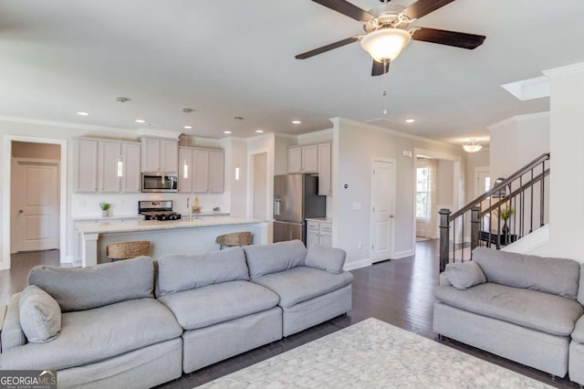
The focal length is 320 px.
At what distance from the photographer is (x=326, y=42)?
2766 millimetres

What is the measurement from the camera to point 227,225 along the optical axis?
503 cm

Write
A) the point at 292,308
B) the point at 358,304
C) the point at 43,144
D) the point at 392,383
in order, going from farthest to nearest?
the point at 43,144, the point at 358,304, the point at 292,308, the point at 392,383

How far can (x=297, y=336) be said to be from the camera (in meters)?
3.10

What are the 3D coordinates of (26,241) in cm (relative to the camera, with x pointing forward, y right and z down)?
(717, -600, 106)

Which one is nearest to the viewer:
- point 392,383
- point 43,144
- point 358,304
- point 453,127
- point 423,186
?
point 392,383

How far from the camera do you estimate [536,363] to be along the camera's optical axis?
2.50 m

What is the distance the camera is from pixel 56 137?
238 inches

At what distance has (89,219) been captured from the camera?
19.8 feet

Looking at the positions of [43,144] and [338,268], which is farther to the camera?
[43,144]

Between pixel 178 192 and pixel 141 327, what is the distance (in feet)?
17.7

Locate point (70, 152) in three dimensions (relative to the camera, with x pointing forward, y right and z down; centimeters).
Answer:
(614, -428, -82)

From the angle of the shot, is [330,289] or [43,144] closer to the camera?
[330,289]

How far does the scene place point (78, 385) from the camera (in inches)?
76.9

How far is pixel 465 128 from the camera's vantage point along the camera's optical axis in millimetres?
6203

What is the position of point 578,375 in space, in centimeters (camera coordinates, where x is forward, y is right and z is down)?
(232, 209, 132)

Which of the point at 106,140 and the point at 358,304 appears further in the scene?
the point at 106,140

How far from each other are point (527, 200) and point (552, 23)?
382 cm

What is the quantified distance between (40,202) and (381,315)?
7.85 metres

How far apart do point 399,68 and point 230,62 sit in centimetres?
173

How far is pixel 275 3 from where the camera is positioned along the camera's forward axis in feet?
7.16

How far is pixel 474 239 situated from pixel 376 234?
71.5 inches

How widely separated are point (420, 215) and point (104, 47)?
30.5 ft
